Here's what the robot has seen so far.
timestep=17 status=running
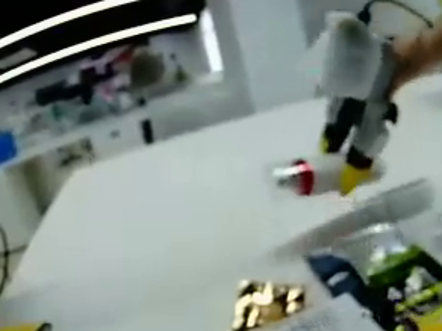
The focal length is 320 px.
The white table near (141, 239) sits 0.469 m from the camera.
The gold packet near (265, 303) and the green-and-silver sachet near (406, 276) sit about 0.137 m from each other.
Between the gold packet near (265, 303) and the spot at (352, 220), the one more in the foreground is the gold packet near (265, 303).
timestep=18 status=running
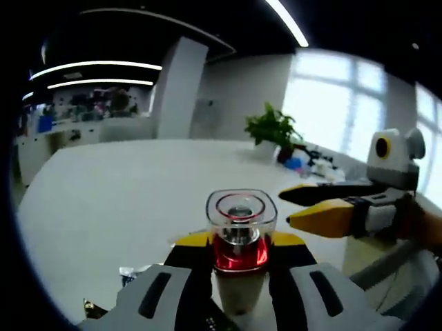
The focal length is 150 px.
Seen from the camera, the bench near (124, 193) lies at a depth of 0.295 m.
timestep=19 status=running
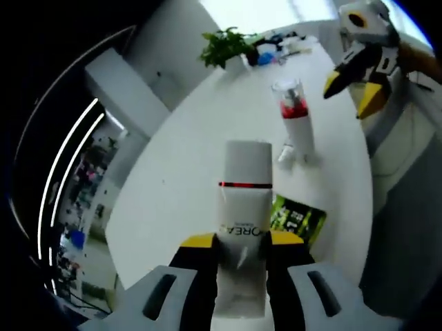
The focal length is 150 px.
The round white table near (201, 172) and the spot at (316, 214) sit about 0.314 m from each other.
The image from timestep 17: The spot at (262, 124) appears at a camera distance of 1.038 m.
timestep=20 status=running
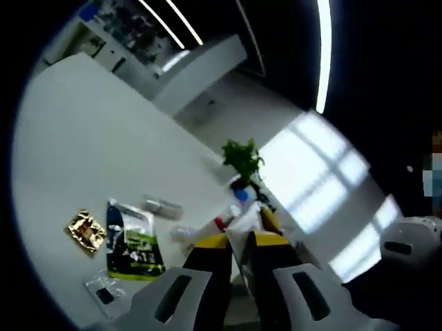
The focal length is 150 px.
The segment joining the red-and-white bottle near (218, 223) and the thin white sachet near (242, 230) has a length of 0.184 m.
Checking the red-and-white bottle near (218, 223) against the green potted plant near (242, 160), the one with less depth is the red-and-white bottle.
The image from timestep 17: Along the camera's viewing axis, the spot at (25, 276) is 0.425 m out.
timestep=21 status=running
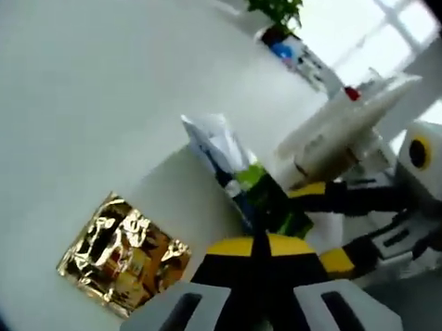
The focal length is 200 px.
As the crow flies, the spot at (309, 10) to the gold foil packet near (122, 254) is 2.474 m.
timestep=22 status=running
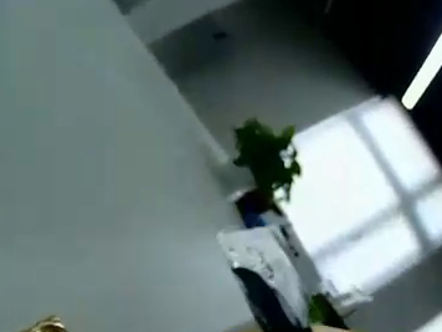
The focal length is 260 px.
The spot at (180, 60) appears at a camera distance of 3.029 m.
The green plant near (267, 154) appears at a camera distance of 1.088 m.
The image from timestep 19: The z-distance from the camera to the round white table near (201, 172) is 0.408 m.
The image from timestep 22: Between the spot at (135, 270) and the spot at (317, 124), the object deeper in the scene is the spot at (317, 124).
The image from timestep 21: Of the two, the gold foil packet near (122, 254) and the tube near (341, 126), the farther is the tube.
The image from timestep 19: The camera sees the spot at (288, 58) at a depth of 0.630 m.
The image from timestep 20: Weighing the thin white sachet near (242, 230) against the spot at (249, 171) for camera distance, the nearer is the thin white sachet near (242, 230).
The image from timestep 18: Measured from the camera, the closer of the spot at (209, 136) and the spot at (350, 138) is the spot at (350, 138).
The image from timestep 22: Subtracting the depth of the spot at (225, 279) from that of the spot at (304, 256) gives 1.649 m.
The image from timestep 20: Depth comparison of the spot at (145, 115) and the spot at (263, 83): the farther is the spot at (263, 83).
